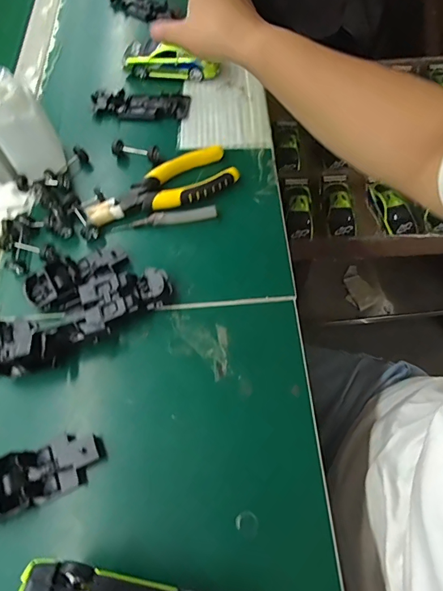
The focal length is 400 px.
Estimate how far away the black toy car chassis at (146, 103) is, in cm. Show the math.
Edge pixels: (91, 101), (189, 109)
Physical size parallel to the image plane ~ 12.4 cm
Apparent size = sqrt((189 - 91)**2 + (109 - 101)**2) = 98 px
Depth = focal length * physical size / apparent size = 400 * 12.4 / 98 = 50.6 cm
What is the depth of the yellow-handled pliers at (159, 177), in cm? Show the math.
Edge pixels: (90, 225), (234, 167)
Physical size parallel to the image plane ~ 16.9 cm
Apparent size = sqrt((234 - 90)**2 + (225 - 167)**2) = 155 px
Depth = focal length * physical size / apparent size = 400 * 16.9 / 155 = 43.6 cm
